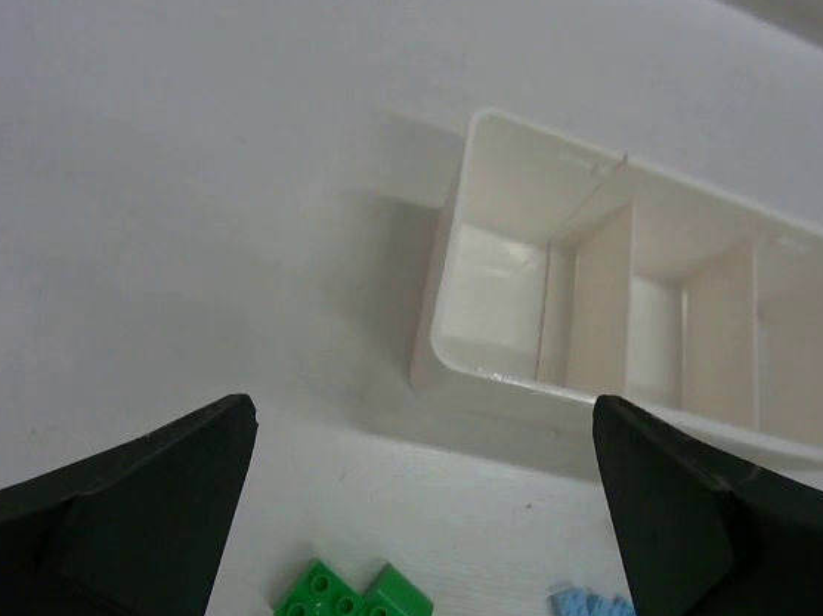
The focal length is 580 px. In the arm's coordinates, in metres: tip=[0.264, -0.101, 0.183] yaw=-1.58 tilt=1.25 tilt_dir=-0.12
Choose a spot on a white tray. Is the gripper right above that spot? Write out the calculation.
White tray: pixel (488, 315)
Going straight down, the gripper lands at: (338, 481)
Error right in the image ≈ 0.085 m
Error up in the image ≈ 0.103 m
Image right, in the arm's axes = (cos(yaw), sin(yaw)) = (cos(-1.58), sin(-1.58)) = (-0.009, -1.000)
Image up, in the arm's axes = (-sin(yaw), cos(yaw)) = (1.000, -0.009)
Move = error right × image right + error up × image up = 0.085 × (-0.009, -1.000) + 0.103 × (1.000, -0.009) = (0.102, -0.086) m
Goal = tip + move = (0.264, -0.101) + (0.102, -0.086) = (0.366, -0.187) m
Length of the move = √(0.102² + (-0.086)²) = 0.133 m
Lined up (within 0.02 m)? 0.133 ≥ 0.02, so no
